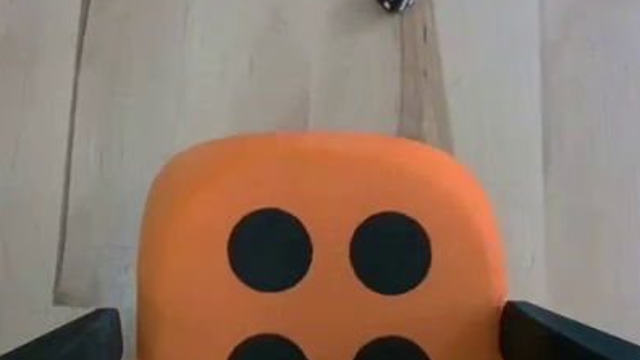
> In this picture, the small black die at column 396, row 0 is left of the gripper or right?
Right.
> how far ahead along the gripper direction is the small black die at column 396, row 0
11.7 centimetres.
> Move the jaws to point at the orange-red die at column 320, row 299: how far each way?
Left: 0.1 centimetres / up: 0.8 centimetres.
> Is the small black die at column 396, row 0 higher or lower than the gripper's aim point in the wrist camera, and by what distance?
Up: 7.3 centimetres.
